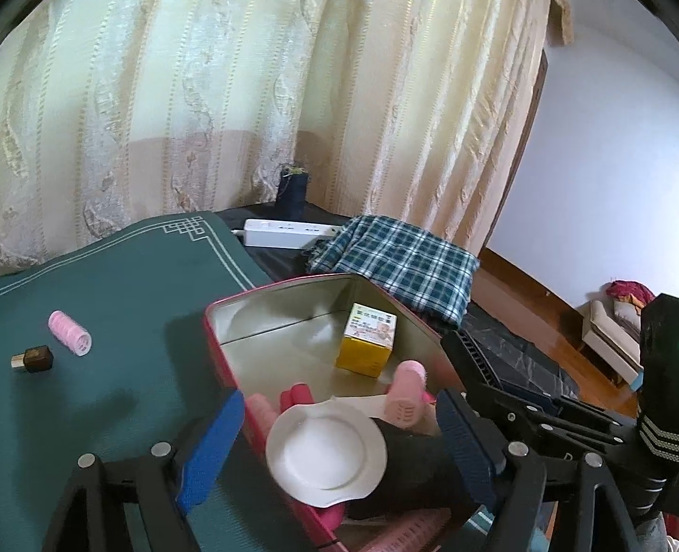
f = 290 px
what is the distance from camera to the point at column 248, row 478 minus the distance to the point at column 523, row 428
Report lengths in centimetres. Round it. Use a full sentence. The depth offset of the point at column 248, row 478 relative to the point at column 523, row 428 is 5 cm.
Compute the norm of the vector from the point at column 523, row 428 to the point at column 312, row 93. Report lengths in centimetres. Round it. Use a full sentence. Going straight from the point at column 523, row 428 to the point at column 312, row 93 covers 63 cm.
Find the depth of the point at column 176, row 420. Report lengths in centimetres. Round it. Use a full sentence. The point at column 176, row 420 has a depth from the camera of 19 cm.
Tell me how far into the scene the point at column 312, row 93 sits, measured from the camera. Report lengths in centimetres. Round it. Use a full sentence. The distance between the camera and the point at column 312, row 93 comes out to 52 cm.
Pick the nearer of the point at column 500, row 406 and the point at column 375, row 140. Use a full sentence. Checking the point at column 500, row 406 against the point at column 375, row 140, the one with less depth is the point at column 500, row 406.
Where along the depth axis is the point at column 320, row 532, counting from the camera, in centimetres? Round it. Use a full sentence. The point at column 320, row 532 is at a depth of 11 cm.
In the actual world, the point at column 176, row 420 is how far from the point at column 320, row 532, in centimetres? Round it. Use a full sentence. distance from the point at column 176, row 420 to the point at column 320, row 532 is roughly 15 cm
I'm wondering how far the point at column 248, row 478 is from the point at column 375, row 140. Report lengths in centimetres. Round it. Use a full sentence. As the crow flies, the point at column 375, row 140 to the point at column 248, row 478 is 56 cm.
